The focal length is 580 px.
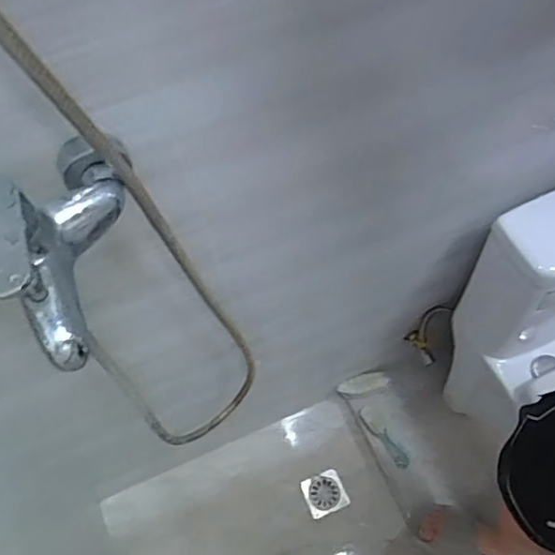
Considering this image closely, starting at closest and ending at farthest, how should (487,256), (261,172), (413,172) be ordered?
1. (261,172)
2. (413,172)
3. (487,256)

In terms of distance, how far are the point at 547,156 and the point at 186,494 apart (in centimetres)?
111.3

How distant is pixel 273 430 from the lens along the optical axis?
1.516 m

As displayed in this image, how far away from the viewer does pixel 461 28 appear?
2.007 feet

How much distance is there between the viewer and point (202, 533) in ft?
4.551

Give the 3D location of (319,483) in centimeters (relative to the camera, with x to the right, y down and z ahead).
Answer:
(10.7, 53.0, 145.0)

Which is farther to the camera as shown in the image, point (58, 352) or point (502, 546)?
point (502, 546)

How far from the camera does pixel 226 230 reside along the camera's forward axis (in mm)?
708

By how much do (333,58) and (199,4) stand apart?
151 millimetres

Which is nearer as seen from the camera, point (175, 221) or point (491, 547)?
point (175, 221)

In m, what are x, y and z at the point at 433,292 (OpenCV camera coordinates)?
(0.331, 0.032, 1.202)

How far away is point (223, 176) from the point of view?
62.1 cm

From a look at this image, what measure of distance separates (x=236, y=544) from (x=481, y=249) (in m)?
0.907

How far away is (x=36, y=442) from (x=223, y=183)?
0.634m

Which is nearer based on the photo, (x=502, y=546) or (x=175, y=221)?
(x=175, y=221)

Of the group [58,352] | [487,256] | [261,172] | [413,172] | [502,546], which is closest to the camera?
[58,352]

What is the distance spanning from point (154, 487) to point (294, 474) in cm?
35.2

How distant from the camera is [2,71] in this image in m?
0.435

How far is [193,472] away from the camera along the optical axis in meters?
1.458

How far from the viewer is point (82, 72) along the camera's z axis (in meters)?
0.465

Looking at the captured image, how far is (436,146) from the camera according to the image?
2.627 ft

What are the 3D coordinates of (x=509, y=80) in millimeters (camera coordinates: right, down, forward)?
(292, -247, 723)

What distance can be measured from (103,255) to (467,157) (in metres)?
0.543
